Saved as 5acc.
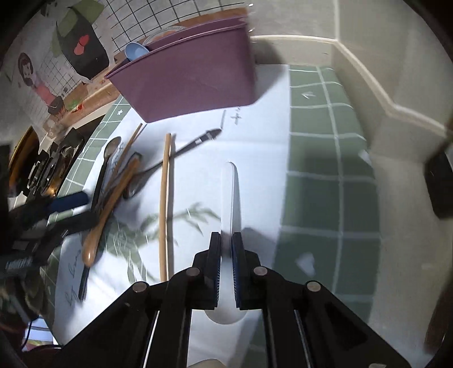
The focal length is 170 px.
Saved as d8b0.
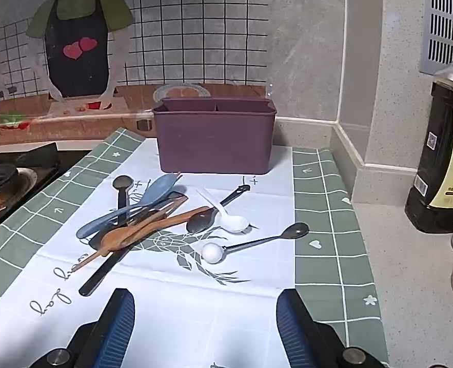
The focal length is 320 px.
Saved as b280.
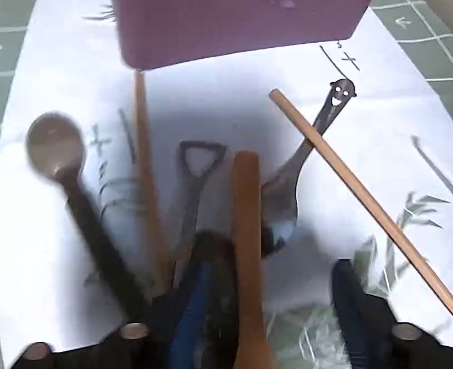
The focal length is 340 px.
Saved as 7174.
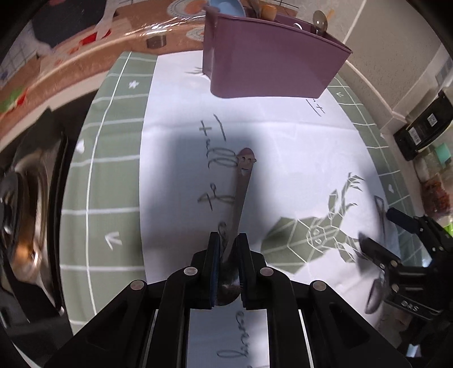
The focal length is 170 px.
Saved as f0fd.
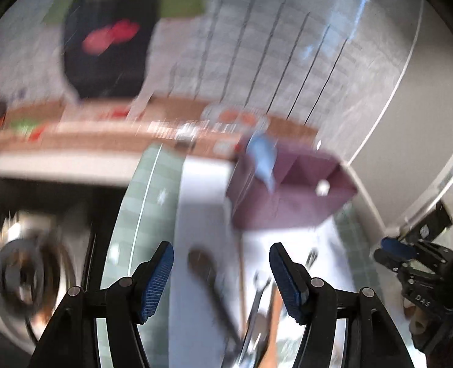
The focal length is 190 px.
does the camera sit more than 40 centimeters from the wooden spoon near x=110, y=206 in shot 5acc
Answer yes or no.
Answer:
no
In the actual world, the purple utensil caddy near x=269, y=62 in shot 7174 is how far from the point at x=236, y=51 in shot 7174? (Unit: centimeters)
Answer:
4.2
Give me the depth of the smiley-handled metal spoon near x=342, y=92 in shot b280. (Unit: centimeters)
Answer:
20.9
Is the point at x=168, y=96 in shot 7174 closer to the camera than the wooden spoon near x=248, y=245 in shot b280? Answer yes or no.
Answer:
no
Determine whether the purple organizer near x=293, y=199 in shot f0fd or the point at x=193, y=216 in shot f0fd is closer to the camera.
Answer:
purple organizer near x=293, y=199 in shot f0fd
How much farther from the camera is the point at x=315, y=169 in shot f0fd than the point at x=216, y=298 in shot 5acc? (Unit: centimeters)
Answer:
22.4
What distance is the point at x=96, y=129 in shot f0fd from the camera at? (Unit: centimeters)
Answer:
26.4
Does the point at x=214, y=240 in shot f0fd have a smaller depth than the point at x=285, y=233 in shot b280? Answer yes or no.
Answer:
no
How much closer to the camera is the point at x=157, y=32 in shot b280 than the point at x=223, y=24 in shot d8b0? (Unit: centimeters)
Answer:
36.6
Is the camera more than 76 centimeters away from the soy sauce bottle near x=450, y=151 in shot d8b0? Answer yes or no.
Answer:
no
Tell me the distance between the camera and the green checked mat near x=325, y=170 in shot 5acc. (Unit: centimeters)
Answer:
13.3
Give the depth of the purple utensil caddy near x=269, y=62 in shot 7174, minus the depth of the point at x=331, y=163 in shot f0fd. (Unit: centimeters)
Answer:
-14.1
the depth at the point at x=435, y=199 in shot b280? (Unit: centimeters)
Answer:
17.7
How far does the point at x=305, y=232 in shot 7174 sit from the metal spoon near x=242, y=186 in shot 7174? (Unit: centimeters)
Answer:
7.1
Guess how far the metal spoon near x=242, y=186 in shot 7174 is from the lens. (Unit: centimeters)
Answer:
14.8
